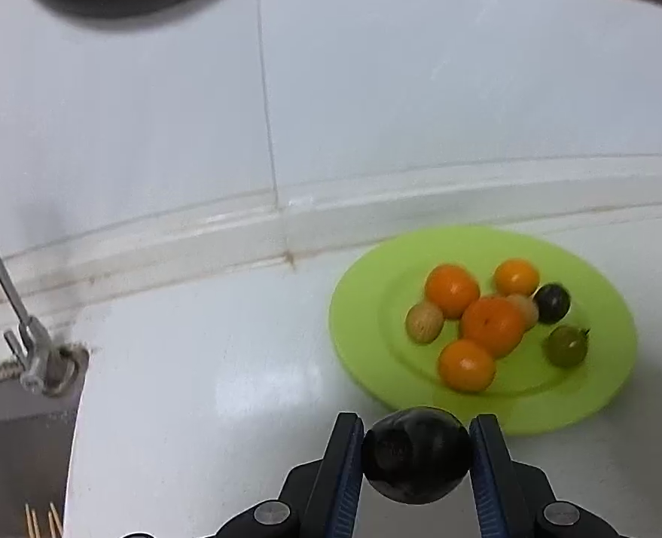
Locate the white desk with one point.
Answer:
(211, 401)

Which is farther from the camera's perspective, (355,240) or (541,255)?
(355,240)

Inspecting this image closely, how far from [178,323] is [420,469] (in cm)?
29.7

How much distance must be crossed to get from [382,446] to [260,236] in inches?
12.43

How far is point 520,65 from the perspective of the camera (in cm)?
36.8

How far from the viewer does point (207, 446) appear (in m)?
0.260

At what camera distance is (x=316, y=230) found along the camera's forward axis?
0.410m

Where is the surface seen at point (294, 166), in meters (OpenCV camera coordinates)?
(-0.032, -0.087, 0.389)

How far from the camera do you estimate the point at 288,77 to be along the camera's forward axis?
0.345m

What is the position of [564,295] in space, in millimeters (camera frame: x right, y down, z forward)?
(165, 17, 300)

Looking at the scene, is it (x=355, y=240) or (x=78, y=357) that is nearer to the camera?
(x=78, y=357)

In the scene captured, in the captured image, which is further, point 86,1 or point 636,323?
point 636,323

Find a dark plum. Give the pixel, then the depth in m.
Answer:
[416, 456], 0.099 m

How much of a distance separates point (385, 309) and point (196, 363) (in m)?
0.143

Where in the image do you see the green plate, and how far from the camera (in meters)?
[602, 326], 0.288 meters

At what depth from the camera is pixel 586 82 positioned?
38.4 centimetres

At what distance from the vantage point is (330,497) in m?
0.083

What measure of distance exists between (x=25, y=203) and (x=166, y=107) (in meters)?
0.156

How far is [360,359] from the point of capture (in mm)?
284

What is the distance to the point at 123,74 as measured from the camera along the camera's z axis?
314 mm
